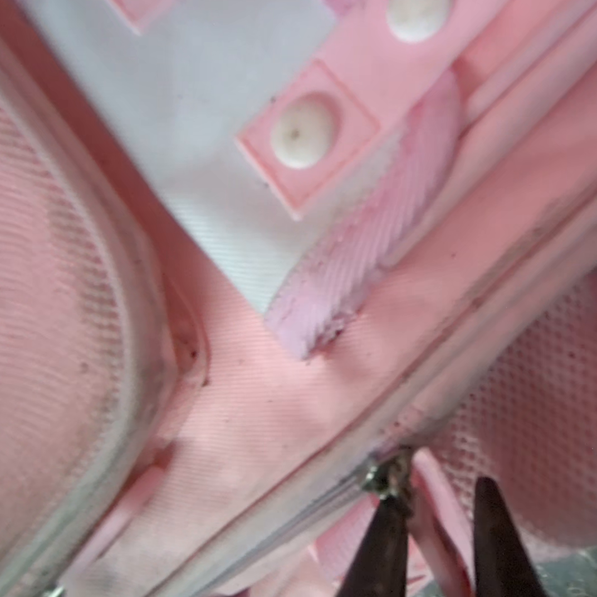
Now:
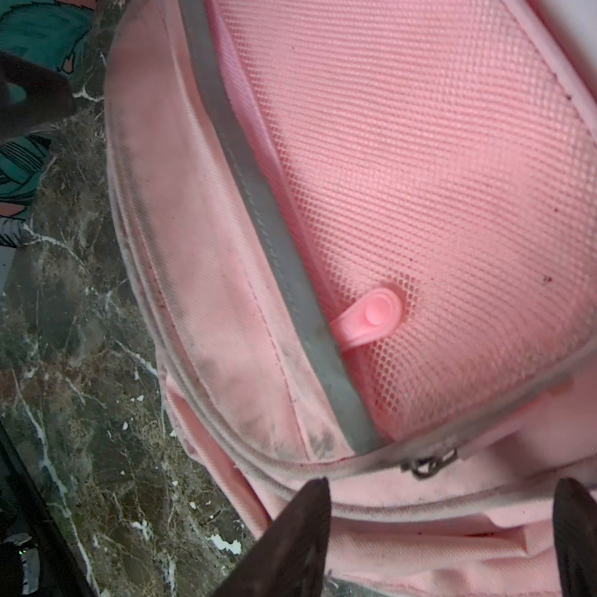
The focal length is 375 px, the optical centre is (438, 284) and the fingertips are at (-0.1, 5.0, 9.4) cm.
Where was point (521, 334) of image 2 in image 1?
[55, 445]
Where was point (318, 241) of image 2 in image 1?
out of view
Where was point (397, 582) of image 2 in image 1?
out of view
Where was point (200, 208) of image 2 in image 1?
out of view
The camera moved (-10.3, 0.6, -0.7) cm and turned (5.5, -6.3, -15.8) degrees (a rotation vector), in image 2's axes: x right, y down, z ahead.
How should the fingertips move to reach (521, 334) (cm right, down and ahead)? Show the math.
In image 1: (55, 445)
Lens distortion: small
Without the rotation = (55, 445) rotated by (-5.5, 6.3, 15.8) degrees = (90, 370)
Disparity in x = 90 - 521 = -431 px
Pixels from centre = 90 - 438 = -348 px
Depth = (focal length * move right - pixels from centre * move ahead) / disparity = (375 * (-10.3) - (-348) * (-0.7)) / (-431) = (-3862.5 - 243.6) / (-431) = -4106.1 / (-431) = 9.5 cm
Right of the camera = (x - centre x) * depth / focal length = (521 - 438) * 9.5 / 375 = 2.1 cm
Down from the camera = (y - centre y) * depth / focal length = (334 - 284) * 9.5 / 375 = 1.3 cm
From the fingertips = (right, down, depth) - fingertips = (2.1, 1.3, 9.5) - (-0.1, 5.0, 9.4) = (2.2, -3.7, 0.1) cm
Between the fingers? no
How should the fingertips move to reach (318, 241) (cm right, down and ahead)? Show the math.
In image 1: out of view, so can't triangulate
Depth: about 12.8 cm
Right of the camera = (x - centre x) * depth / focal length = (318 - 438) * 12.8 / 375 = -4.1 cm
Down from the camera = (y - centre y) * depth / focal length = (241 - 284) * 12.8 / 375 = -1.5 cm
From the fingertips = (right, down, depth) - fingertips = (-4.1, -1.5, 12.8) - (-0.1, 5.0, 9.4) = (-4.0, -6.5, 3.4) cm
Between the fingers? no
